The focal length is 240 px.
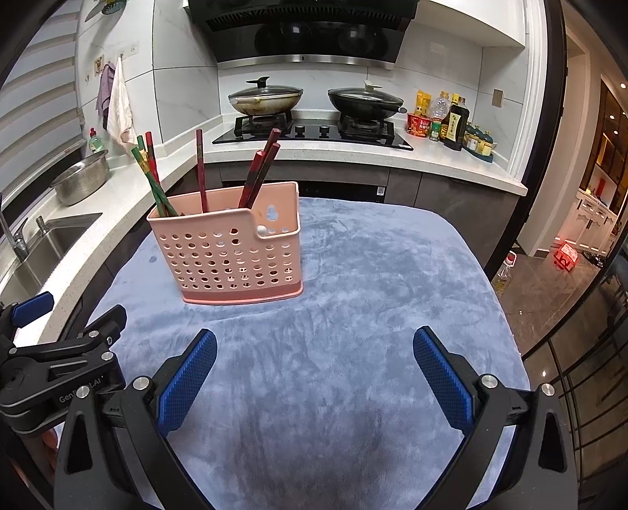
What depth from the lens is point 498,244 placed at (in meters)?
0.940

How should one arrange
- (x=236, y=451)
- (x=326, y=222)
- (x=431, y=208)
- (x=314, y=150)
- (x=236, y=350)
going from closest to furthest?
1. (x=236, y=451)
2. (x=236, y=350)
3. (x=326, y=222)
4. (x=314, y=150)
5. (x=431, y=208)

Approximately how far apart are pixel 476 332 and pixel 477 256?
916 mm

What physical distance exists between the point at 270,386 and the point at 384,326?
0.528 feet

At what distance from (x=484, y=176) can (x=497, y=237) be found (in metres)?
0.363

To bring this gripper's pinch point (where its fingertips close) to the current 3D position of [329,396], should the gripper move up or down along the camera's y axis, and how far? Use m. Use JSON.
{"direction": "down", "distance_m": 0.109}

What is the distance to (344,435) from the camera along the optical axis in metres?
0.204

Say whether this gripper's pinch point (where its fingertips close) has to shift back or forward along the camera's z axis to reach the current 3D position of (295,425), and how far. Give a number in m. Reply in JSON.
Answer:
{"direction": "forward", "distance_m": 0.083}

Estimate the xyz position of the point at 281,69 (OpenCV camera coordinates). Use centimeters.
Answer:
(-17.8, -100.6, 95.1)

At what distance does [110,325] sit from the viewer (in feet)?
0.363

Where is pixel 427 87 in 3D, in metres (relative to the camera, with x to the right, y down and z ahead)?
(0.604, -0.953, 0.956)

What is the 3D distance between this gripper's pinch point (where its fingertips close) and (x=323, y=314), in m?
0.190

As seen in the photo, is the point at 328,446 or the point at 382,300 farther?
the point at 382,300

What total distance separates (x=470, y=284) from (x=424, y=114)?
1.126 meters

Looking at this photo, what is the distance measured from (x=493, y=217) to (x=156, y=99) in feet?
4.650

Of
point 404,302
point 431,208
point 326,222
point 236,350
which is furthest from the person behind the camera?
point 431,208

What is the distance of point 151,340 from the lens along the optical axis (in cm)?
27.0

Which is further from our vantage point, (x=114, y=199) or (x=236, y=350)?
(x=114, y=199)

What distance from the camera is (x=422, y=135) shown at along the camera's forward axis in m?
1.005

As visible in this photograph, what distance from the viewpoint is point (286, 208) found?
12.28 inches

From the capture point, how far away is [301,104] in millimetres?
1097

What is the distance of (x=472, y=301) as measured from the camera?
32.7 cm

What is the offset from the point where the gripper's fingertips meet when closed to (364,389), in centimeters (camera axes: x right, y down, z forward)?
(5.3, 10.4, 11.2)

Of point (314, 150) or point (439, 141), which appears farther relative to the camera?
point (439, 141)

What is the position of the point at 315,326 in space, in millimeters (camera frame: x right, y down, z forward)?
(0, 80, 302)

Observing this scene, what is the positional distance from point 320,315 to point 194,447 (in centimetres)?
23.2

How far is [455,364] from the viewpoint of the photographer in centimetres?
7.9
